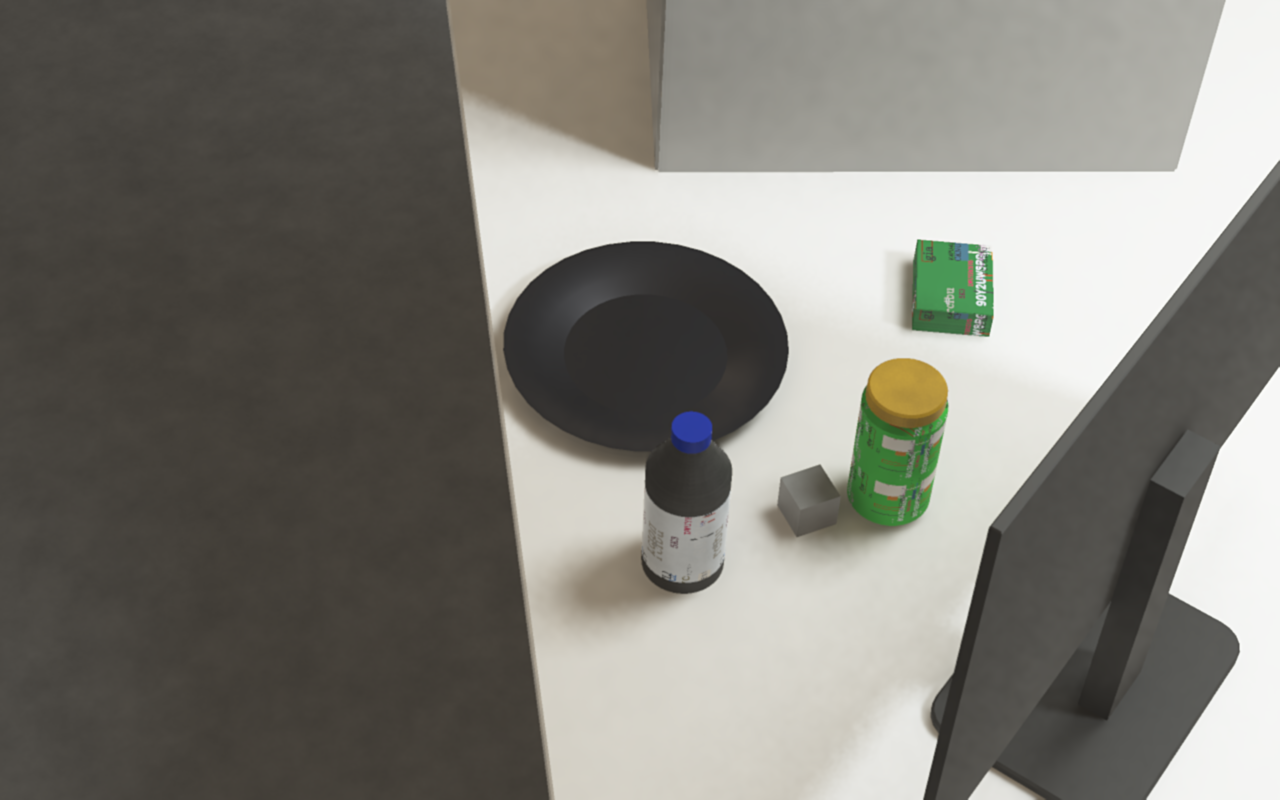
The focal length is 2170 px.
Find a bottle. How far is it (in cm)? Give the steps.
Pixel: (686, 508)
Endpoints: (644, 500), (729, 505)
Size in the image = √((729 − 644)² + (505 − 500)²) = 85 px
True size ≈ 6.5 cm
Distance from the camera = focal length × true size ÷ size in the image = 2170 × 6.5 ÷ 85 = 165.9 cm
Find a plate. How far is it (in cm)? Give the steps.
Pixel: (644, 343)
Endpoints: (503, 346), (788, 346)
Size in the image = 788 − 503 = 285 px
True size ≈ 24.5 cm
Distance from the camera = focal length × true size ÷ size in the image = 2170 × 24.5 ÷ 285 = 186.5 cm
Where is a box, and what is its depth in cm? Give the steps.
Pixel: (953, 288)
Endpoints: (913, 284), (993, 291)
Size in the image = √((993 − 913)² + (291 − 284)²) = 80 px
True size ≈ 7.0 cm
Distance from the camera = focal length × true size ÷ size in the image = 2170 × 7.0 ÷ 80 = 189.9 cm
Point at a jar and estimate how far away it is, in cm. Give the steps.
Pixel: (898, 441)
Endpoints: (855, 434), (940, 448)
Size in the image = √((940 − 855)² + (448 − 434)²) = 86 px
True size ≈ 6.8 cm
Distance from the camera = focal length × true size ÷ size in the image = 2170 × 6.8 ÷ 86 = 171.6 cm
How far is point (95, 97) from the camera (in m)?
3.11
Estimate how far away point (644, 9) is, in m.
2.19
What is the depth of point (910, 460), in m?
1.70
